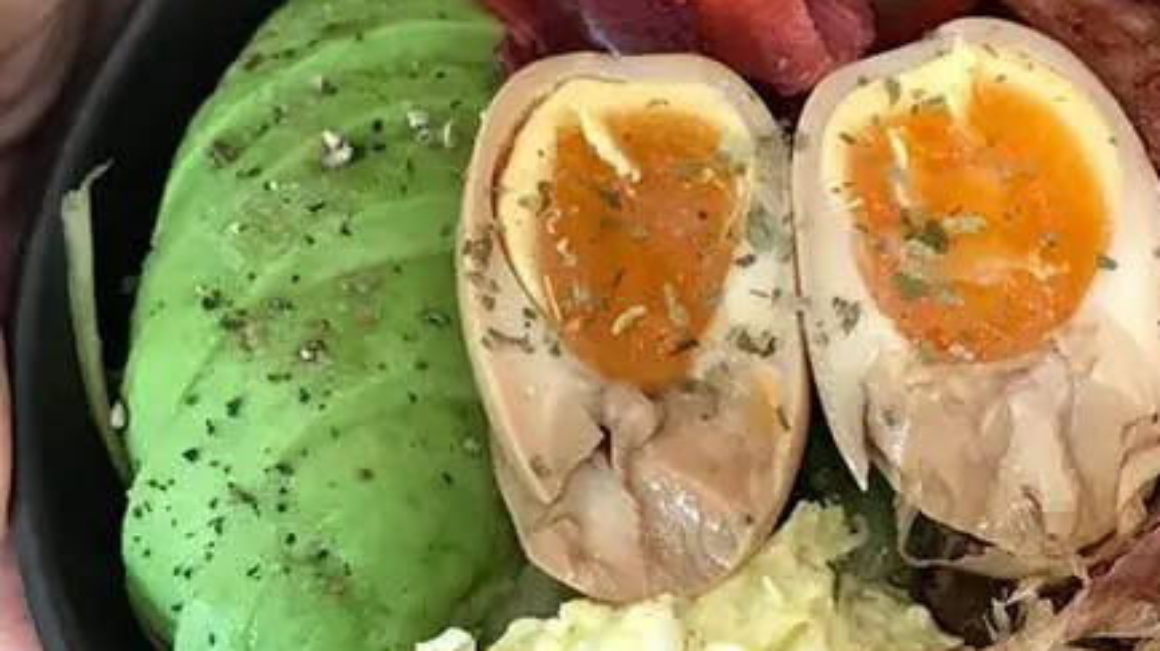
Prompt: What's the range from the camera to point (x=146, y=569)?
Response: Point (x=146, y=569) has a depth from the camera of 36.3 centimeters.

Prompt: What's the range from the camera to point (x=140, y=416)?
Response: Point (x=140, y=416) has a depth from the camera of 36.9 centimeters.

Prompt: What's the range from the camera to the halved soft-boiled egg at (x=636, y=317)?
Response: The halved soft-boiled egg at (x=636, y=317) has a depth from the camera of 37.0 centimeters.

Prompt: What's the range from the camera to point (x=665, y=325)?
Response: Point (x=665, y=325) has a depth from the camera of 36.9 centimeters.

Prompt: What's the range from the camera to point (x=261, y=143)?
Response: Point (x=261, y=143) has a depth from the camera of 37.2 centimeters.

